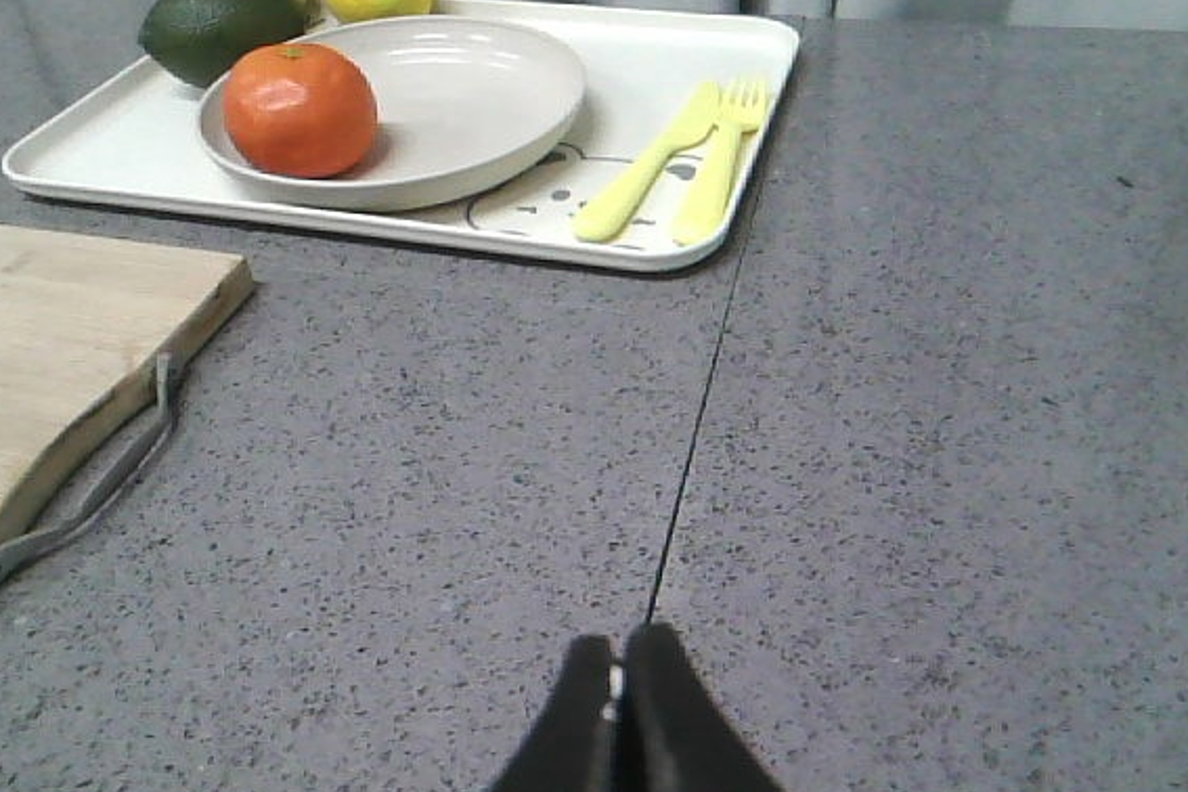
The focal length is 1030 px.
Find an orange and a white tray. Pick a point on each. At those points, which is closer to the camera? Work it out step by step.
Orange: at (298, 103), depth ≈ 47.8 cm
White tray: at (122, 147), depth ≈ 55.9 cm
Compare the depths: 47.8 < 55.9
Closer to the camera: orange
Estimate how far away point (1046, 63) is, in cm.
59.2
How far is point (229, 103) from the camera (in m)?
0.487
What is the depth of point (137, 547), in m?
0.344
